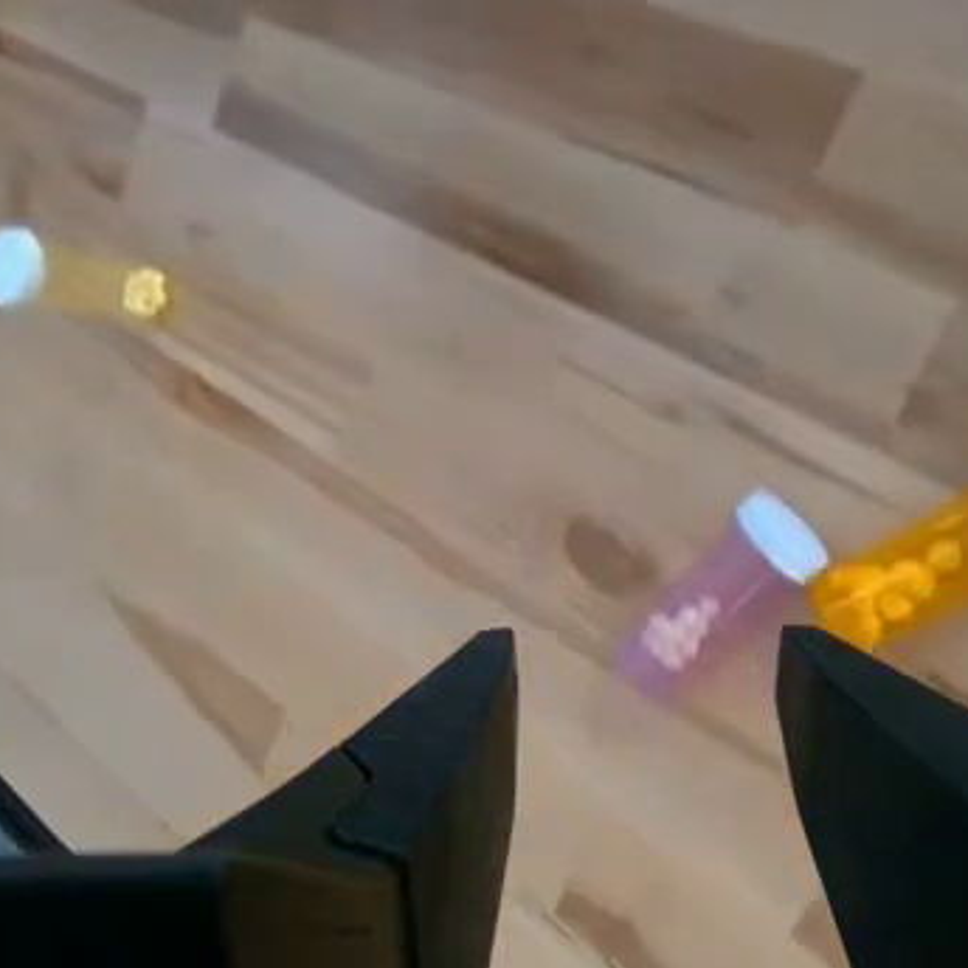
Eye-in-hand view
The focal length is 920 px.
**Question:** Shifting the pink bottle seen at column 730, row 600 which way, right or left in the camera view, would widen the horizontal gap between it and the white ribbed cap seen at column 9, row 251? Format: JSON
**Answer:** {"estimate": "right"}

**Question:** Which way could the white ribbed cap seen at column 9, row 251 slide in the image and risk hitting the pink bottle seen at column 730, row 600, left or right? Format: JSON
**Answer:** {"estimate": "right"}

